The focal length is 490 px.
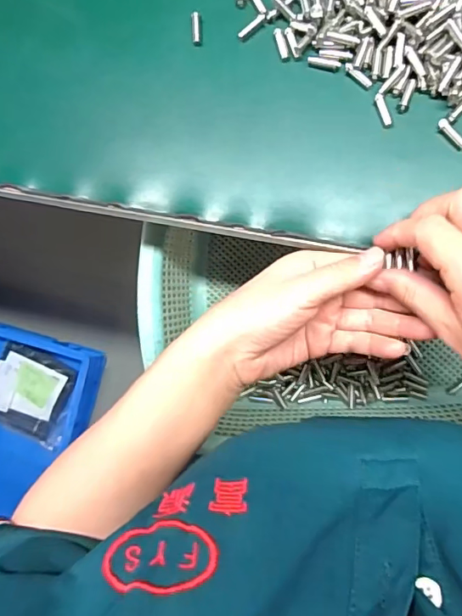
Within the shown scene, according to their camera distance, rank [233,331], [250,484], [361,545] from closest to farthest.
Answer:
1. [361,545]
2. [250,484]
3. [233,331]

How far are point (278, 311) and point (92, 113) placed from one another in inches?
7.54

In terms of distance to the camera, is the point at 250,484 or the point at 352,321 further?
the point at 352,321

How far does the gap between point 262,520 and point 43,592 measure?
9.7 centimetres

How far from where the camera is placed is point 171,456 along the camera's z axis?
1.045 ft

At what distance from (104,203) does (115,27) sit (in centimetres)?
12.9

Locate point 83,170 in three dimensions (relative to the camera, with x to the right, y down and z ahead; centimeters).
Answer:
(-9.9, -9.4, 32.8)

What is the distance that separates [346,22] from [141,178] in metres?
0.17

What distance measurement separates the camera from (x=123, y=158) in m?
0.33

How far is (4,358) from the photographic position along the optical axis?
43.13 inches

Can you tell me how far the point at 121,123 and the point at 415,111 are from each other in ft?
0.64

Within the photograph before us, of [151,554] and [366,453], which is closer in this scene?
[151,554]

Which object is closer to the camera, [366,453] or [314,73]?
[366,453]

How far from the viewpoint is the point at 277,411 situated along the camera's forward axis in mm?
438

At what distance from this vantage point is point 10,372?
1.09 metres

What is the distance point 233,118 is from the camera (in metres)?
0.32

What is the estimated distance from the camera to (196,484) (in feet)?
0.79

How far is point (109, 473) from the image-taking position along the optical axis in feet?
1.03

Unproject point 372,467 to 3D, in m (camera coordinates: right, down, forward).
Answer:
(0.065, 0.073, 0.232)

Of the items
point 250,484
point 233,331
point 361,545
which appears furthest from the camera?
point 233,331

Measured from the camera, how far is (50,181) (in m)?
0.33

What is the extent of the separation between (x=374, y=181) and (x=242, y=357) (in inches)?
5.42

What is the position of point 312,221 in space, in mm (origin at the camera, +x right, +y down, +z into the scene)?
(51, -54, 305)
